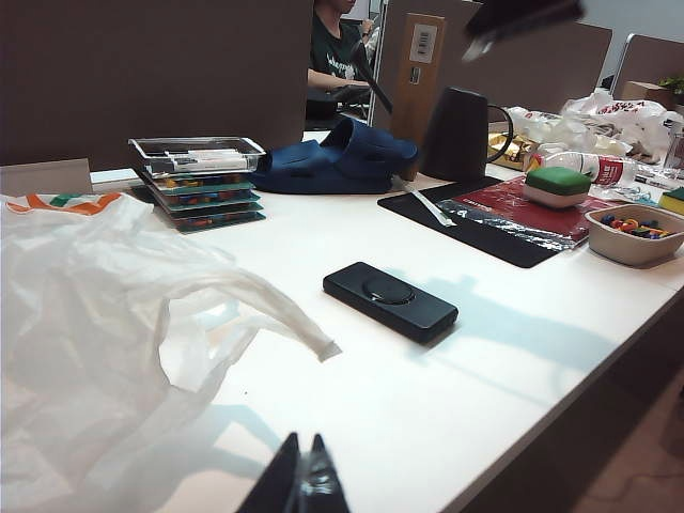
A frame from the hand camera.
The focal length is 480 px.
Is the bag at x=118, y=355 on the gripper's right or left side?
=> Left!
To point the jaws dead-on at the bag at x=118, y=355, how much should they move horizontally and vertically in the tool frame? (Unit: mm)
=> It's 112 millimeters left and 87 millimeters down.
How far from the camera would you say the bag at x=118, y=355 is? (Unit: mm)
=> I'd say 252 millimeters.
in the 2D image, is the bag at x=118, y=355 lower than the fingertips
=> No.
